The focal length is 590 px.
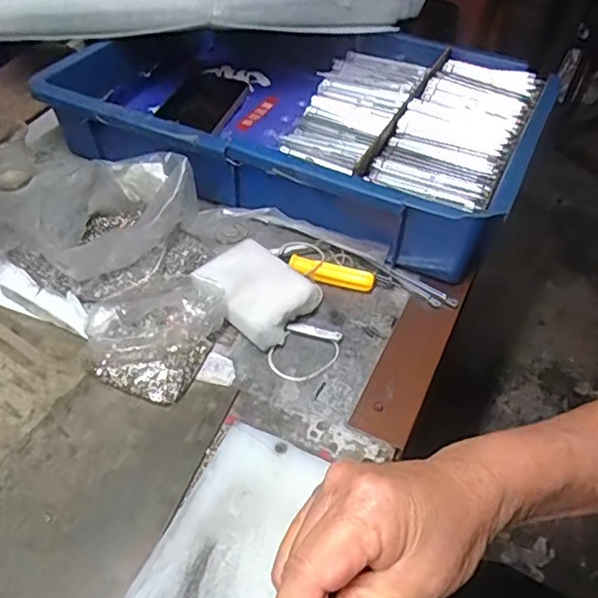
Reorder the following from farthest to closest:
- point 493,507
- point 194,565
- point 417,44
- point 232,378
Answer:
point 417,44 → point 232,378 → point 194,565 → point 493,507

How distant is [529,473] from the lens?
267 millimetres

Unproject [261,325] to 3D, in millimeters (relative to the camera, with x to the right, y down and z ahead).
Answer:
(-26, 18, 411)

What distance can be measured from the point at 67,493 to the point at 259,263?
0.206m

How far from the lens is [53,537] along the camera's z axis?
32.7cm

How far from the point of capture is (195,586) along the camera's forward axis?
0.306 metres

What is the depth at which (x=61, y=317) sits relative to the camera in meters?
0.435

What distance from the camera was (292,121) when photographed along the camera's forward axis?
24.42 inches

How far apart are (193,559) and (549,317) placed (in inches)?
46.28

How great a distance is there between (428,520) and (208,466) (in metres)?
0.164

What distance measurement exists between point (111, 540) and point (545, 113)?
0.537m

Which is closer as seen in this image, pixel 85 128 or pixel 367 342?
pixel 367 342

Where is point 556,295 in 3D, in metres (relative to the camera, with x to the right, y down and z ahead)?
(0.591, -0.008, 1.355)

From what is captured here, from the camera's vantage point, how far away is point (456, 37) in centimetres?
170.2

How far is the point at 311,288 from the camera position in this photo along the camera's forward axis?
43.4cm

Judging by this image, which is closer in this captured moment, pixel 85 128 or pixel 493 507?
pixel 493 507

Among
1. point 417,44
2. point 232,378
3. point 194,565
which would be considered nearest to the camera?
point 194,565

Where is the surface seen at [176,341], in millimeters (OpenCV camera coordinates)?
(-85, 29, 409)

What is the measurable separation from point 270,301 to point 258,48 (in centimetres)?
39.0

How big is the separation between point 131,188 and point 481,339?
911mm

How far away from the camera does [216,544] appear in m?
0.320

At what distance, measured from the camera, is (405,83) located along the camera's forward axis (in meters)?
0.601

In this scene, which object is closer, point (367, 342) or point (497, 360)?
point (367, 342)
